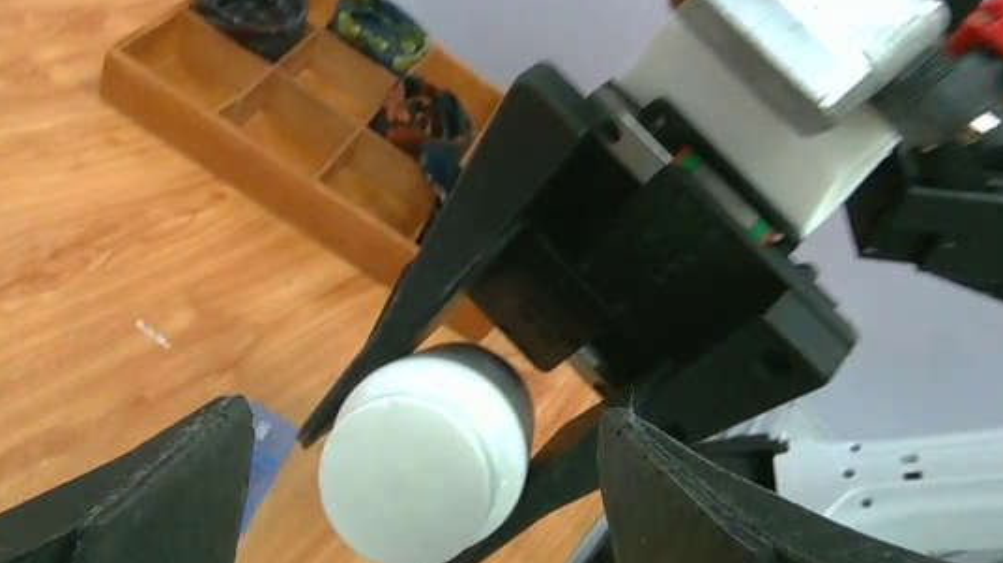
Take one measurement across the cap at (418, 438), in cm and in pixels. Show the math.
True size ≈ 4.7 cm
Edges: (378, 371), (480, 541)
Size in pixels = sqrt((480 - 378)^2 + (541 - 371)^2) = 198 px
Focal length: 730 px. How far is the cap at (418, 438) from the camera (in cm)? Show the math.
Distance from the camera = focal length * true size / size in pixels = 730 * 4.7 / 198 = 17.3 cm
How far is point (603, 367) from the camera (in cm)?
23.6
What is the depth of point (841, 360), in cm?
16.3
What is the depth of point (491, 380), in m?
0.18
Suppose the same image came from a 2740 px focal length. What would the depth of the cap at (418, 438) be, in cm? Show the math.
Distance from the camera = focal length * true size / size in pixels = 2740 * 4.7 / 198 = 65.0 cm
